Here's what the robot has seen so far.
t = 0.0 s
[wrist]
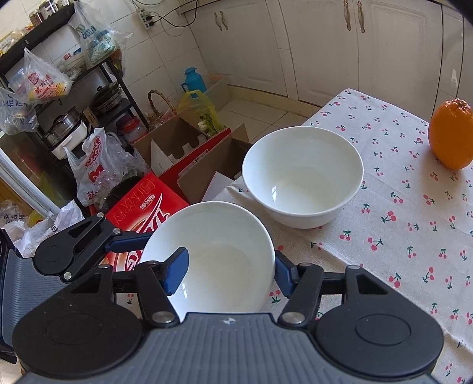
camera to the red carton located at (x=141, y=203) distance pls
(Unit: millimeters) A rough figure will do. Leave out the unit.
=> 516
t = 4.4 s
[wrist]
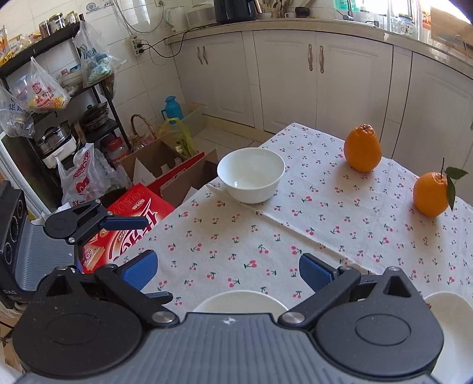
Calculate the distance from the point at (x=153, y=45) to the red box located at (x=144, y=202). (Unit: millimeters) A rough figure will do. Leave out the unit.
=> 1412
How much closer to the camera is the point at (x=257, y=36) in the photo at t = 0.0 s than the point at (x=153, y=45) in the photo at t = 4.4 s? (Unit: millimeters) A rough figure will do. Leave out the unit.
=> 330
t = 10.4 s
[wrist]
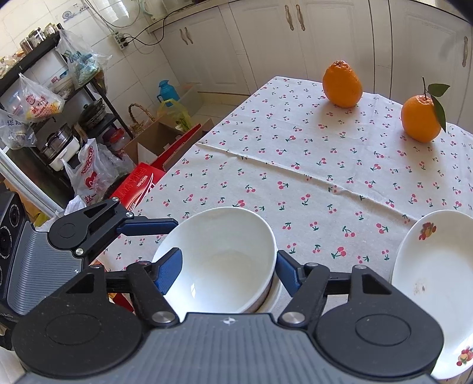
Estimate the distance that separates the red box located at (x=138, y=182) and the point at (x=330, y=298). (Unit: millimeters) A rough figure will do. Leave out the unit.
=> 635
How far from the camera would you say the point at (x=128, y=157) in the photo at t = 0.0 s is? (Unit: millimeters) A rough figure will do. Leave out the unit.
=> 931
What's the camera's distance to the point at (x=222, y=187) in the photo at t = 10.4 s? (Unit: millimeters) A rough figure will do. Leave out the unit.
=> 340
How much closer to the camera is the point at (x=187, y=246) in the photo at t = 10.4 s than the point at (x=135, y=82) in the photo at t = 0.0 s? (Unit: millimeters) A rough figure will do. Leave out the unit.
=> 1098
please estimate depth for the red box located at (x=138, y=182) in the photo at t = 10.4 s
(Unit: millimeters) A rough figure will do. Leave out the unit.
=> 664
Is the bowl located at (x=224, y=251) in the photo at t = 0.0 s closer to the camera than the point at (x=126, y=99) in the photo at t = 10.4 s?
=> yep
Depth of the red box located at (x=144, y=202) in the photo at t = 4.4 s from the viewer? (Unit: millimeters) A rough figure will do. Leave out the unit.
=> 628
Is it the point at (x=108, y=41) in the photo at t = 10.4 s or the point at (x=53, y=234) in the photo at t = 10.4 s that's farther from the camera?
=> point at (x=108, y=41) in the photo at t = 10.4 s
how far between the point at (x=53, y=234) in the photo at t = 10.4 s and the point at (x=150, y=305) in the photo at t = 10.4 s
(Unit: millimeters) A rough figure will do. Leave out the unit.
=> 160
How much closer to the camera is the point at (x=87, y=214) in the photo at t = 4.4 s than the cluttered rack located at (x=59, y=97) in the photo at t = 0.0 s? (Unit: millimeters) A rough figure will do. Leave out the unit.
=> 506
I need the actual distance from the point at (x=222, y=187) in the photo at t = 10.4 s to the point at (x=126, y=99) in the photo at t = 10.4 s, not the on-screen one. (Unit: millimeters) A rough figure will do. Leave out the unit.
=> 1610
